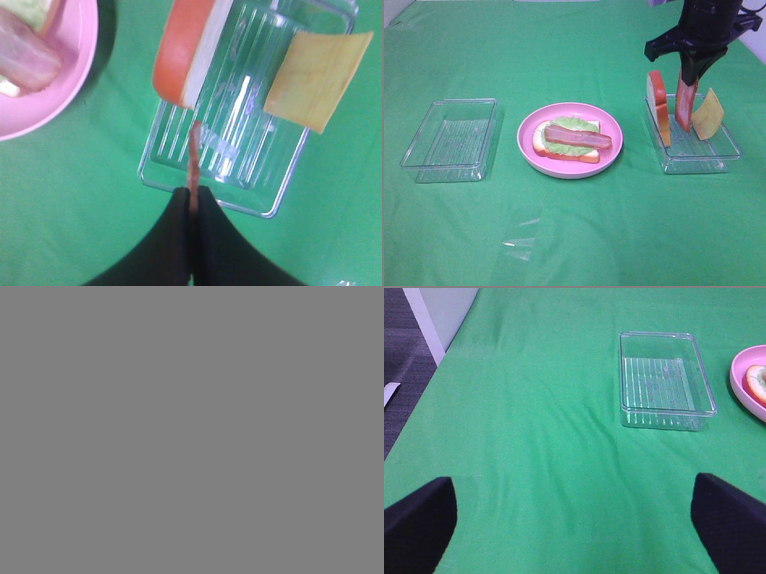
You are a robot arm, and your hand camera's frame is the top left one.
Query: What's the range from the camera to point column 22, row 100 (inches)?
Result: I'd say 10.5 inches.
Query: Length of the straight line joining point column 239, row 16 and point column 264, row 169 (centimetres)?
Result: Just about 15.8 centimetres.
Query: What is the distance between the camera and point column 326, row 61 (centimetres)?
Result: I'd say 26.0 centimetres.
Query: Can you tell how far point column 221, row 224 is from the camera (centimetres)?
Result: Point column 221, row 224 sits about 8.8 centimetres away.
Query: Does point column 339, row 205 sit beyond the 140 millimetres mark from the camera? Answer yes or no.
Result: yes
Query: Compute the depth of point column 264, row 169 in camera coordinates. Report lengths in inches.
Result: I'd say 12.7 inches.
